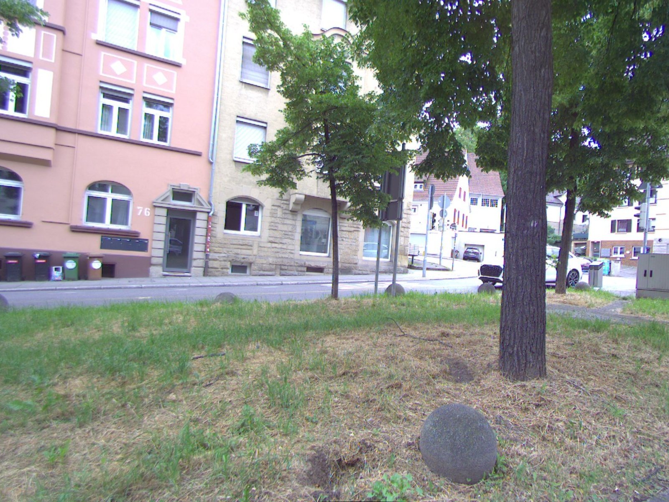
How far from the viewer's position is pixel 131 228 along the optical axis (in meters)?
16.0

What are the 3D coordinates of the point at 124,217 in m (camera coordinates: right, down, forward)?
(-7.98, -1.22, 16.36)

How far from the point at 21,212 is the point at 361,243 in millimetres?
13246

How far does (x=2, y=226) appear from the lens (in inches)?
570

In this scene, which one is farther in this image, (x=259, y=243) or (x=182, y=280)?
(x=259, y=243)

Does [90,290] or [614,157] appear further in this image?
[90,290]

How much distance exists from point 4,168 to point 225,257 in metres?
7.76

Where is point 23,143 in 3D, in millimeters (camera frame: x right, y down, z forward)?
(-10267, -3425, 14475)

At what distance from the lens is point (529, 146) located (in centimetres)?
392

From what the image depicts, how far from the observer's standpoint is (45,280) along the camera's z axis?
13.9 metres

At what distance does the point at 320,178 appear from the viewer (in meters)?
8.61

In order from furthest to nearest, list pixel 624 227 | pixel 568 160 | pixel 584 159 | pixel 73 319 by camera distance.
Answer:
pixel 624 227 → pixel 568 160 → pixel 584 159 → pixel 73 319

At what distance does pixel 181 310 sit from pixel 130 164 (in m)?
11.1

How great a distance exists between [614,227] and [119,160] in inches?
2077

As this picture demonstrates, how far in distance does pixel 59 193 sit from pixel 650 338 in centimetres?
1726

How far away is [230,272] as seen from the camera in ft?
57.7

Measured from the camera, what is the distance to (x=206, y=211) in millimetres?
17143

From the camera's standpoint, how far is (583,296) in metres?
10.7

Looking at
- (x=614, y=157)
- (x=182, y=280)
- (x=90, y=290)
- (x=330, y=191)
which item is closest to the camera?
(x=330, y=191)

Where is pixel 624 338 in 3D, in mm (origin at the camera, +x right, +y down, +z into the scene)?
(3946, 1140, 5319)

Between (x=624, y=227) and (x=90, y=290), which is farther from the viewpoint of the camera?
(x=624, y=227)

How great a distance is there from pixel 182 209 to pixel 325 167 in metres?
10.3

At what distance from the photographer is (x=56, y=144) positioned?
15013 millimetres
